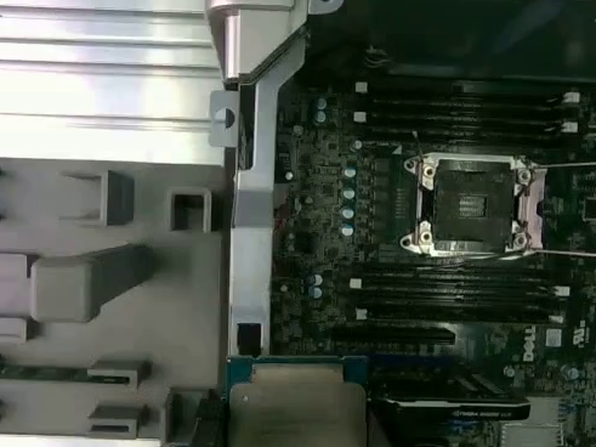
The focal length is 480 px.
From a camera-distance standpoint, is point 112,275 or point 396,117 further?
point 396,117

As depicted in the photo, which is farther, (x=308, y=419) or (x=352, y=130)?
(x=352, y=130)

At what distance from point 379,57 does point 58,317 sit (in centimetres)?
24.8

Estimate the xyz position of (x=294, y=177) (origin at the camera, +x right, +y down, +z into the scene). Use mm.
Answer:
(-3, -33, 350)

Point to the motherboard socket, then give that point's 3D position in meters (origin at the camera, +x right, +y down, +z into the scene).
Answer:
(469, 203), at (0.124, -0.014, 0.357)

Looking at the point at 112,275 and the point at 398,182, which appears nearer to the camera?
the point at 112,275

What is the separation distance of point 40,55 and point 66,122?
5.3 cm

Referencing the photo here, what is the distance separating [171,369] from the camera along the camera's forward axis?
35.5 centimetres

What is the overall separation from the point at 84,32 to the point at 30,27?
0.040 m

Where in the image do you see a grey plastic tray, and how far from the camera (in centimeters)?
(51, 300), 21.3 centimeters

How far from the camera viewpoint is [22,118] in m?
0.348

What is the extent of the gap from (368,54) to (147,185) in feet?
0.593

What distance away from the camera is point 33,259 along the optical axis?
0.340 metres

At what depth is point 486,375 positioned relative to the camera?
0.364m

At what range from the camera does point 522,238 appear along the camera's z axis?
1.172ft

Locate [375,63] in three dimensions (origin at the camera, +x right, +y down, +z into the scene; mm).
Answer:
(53, -109, 334)

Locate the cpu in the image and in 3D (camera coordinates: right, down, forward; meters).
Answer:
(298, 435), at (0.000, 0.065, 0.145)

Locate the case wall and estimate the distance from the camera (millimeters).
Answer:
[251, 180], 211 millimeters

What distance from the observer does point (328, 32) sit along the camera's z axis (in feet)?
0.903

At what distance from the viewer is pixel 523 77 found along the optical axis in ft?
1.159

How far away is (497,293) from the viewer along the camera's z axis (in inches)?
14.19
